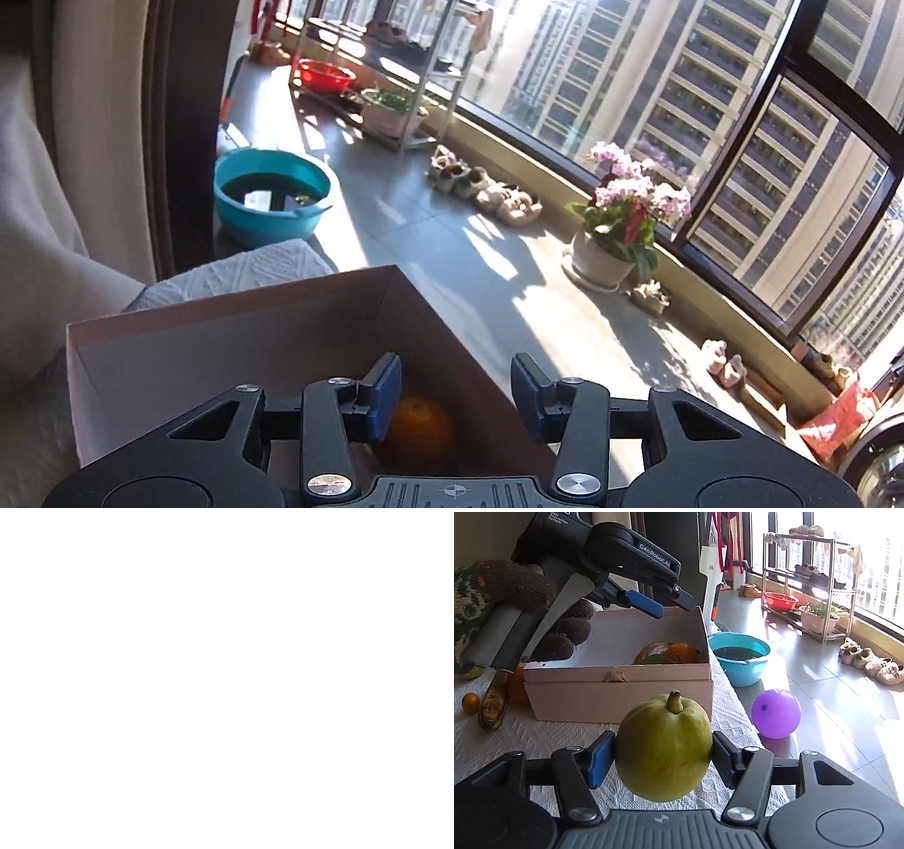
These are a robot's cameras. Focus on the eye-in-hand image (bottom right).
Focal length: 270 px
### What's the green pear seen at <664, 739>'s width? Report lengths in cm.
That'd be about 4cm.

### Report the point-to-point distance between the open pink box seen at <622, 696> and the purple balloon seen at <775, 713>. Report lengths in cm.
Around 78cm, point to point.

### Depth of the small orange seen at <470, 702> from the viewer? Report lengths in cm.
The depth is 30cm.

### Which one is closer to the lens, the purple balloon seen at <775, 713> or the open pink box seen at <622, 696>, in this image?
The open pink box is the nearer one.

